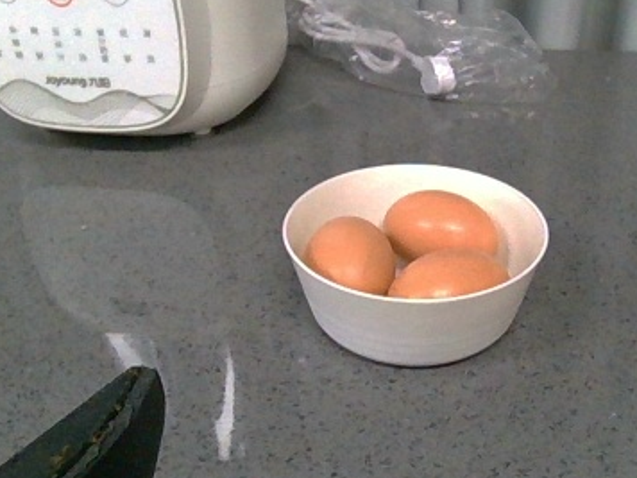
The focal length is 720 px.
remaining stroke from the jaw tips to the egg at 349,253: 0.19 meters
the white bowl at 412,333 depth along approach from fingertips: 0.15 meters
left or right from the fingertips to the egg at 349,253: Left
